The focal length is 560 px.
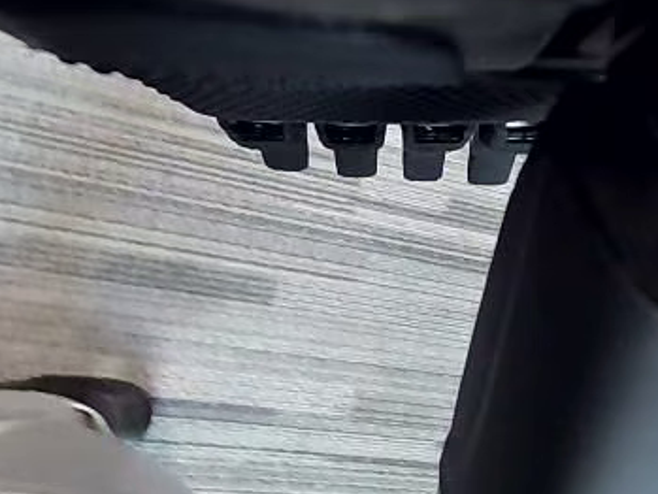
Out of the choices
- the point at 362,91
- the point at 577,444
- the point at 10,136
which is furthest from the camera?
the point at 10,136

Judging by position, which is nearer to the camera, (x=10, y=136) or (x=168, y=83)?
(x=168, y=83)

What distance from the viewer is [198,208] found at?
1.793 ft

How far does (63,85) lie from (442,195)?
37.8cm

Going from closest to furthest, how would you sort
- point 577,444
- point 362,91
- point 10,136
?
point 577,444 → point 362,91 → point 10,136

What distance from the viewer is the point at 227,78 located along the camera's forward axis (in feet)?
0.204

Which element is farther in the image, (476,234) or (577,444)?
(476,234)

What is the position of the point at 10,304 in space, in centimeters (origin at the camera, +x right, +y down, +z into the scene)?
(-26.3, 4.7, 50.8)

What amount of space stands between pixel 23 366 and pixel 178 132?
238 millimetres

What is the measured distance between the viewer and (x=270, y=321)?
55.5cm

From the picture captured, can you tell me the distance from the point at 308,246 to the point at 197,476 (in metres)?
0.231

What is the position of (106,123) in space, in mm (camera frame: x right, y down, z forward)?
(-199, -113, 534)

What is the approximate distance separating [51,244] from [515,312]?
53.2 cm

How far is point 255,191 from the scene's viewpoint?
560 millimetres

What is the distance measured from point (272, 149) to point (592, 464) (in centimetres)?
10.0

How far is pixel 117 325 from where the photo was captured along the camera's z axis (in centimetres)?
52.5

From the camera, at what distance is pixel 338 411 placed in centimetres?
56.4

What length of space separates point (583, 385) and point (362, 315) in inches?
21.18

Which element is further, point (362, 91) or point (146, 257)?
point (146, 257)

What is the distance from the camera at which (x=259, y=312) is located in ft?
1.815

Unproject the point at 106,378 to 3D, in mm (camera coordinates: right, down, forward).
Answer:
(-190, 113, 521)

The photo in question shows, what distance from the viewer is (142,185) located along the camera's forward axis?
1.762 ft

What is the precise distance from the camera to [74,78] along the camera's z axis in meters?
0.531
